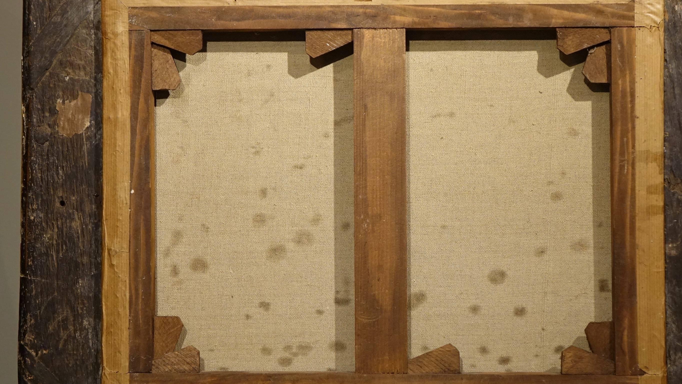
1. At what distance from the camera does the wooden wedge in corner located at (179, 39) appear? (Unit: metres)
0.670 m
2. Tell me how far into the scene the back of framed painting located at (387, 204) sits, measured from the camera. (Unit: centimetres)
66.1 cm
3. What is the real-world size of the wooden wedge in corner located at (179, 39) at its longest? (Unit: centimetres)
5.1 cm
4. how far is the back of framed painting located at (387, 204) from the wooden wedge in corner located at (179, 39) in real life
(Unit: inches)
10.0 in
